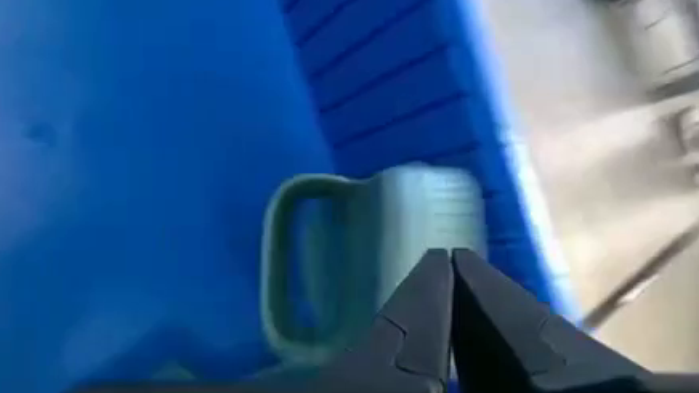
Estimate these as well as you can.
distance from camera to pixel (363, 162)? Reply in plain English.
The estimated depth of pixel (363, 162) from the camera is 429 mm.
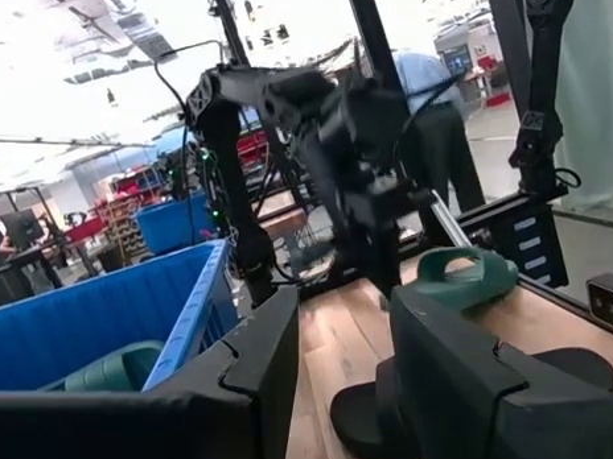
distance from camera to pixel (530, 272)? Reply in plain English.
The estimated depth of pixel (530, 272) from the camera is 890 mm.
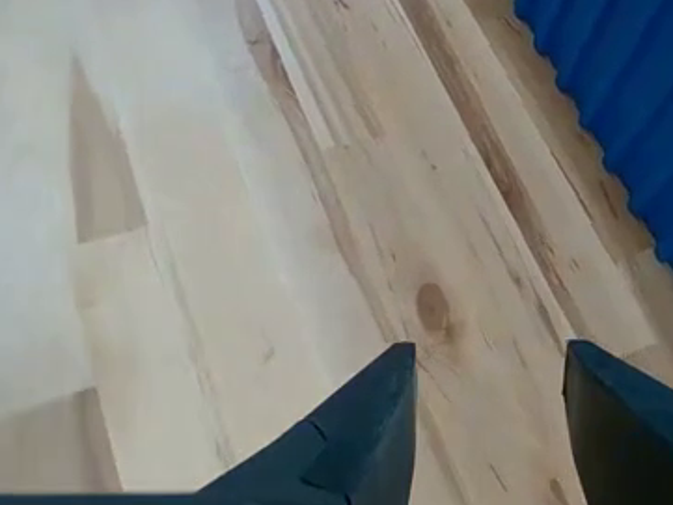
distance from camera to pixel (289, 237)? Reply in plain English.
The estimated depth of pixel (289, 237) from the camera is 317 mm.
